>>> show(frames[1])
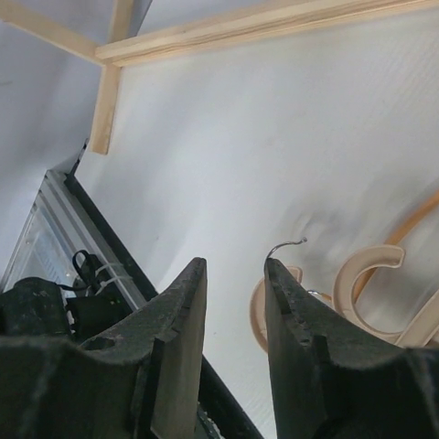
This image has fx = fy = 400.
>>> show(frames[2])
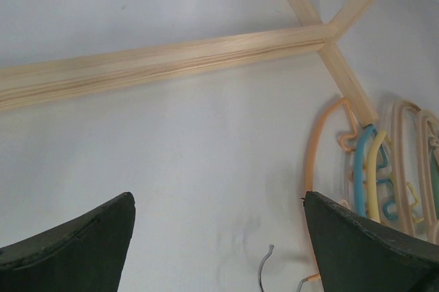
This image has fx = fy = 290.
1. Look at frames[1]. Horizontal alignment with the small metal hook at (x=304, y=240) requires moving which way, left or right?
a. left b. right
b. right
